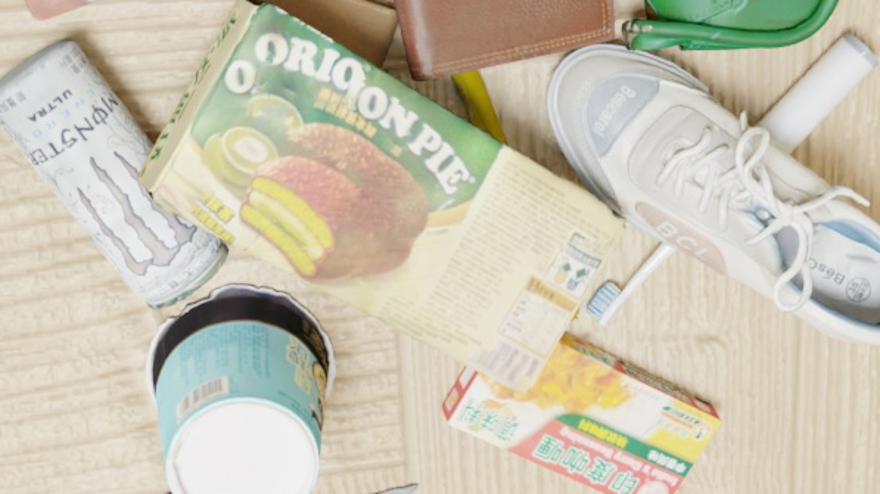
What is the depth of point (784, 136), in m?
0.778
